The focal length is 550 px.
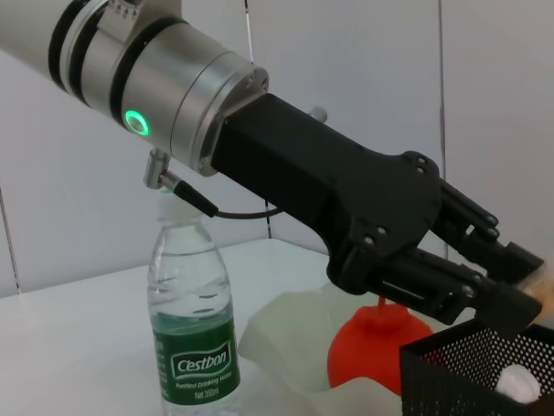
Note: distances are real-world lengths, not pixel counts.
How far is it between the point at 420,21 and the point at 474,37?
7.7 centimetres

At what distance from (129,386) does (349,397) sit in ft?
0.755

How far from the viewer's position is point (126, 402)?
1.525ft

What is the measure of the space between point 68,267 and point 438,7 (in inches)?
24.43

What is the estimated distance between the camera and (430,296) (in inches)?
8.76

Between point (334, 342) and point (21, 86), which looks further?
point (21, 86)

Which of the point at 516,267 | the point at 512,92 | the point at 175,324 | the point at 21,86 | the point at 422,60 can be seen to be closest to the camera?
the point at 516,267

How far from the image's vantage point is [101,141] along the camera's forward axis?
2.747 feet

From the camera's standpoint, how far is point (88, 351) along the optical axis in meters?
0.574

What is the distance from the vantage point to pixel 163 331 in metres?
0.389

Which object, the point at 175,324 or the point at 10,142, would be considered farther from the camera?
the point at 10,142

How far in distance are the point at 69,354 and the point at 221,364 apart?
24.9 centimetres

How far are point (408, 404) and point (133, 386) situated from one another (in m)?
0.299

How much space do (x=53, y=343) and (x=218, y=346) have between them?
0.293m

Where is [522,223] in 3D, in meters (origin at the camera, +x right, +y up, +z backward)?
(0.243, -0.015, -0.548)

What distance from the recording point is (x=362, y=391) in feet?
1.131

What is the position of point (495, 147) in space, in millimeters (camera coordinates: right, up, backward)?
(220, 61, -560)

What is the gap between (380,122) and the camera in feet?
2.291

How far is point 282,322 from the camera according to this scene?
0.494 m

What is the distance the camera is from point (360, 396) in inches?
13.74

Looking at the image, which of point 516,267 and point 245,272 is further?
point 245,272

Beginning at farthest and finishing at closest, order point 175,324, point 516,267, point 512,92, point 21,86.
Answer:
point 21,86 > point 512,92 > point 175,324 > point 516,267

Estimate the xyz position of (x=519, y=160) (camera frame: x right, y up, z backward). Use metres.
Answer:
(0.235, 0.046, -0.538)
